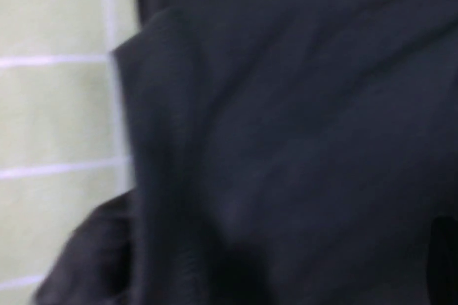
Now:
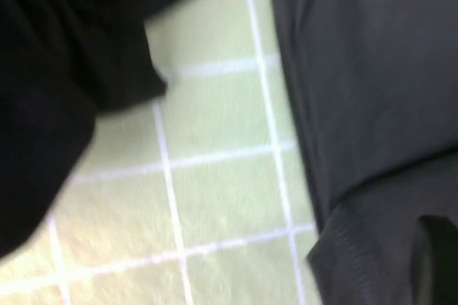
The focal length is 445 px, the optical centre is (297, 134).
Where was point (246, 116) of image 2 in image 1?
out of view
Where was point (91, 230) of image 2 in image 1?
out of view
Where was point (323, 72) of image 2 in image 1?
out of view
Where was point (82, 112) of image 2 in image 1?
out of view
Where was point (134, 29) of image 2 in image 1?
out of view
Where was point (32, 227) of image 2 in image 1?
out of view
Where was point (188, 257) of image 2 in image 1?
out of view
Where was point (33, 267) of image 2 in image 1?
out of view
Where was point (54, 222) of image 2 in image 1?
out of view
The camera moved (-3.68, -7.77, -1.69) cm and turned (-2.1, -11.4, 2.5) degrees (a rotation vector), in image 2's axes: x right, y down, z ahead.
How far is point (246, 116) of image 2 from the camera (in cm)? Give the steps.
In image 1: out of view, so can't triangulate
Estimated depth ≈ 19.4 cm
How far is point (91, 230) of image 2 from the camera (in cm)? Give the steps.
In image 1: out of view, so can't triangulate
Estimated depth ≈ 18.3 cm
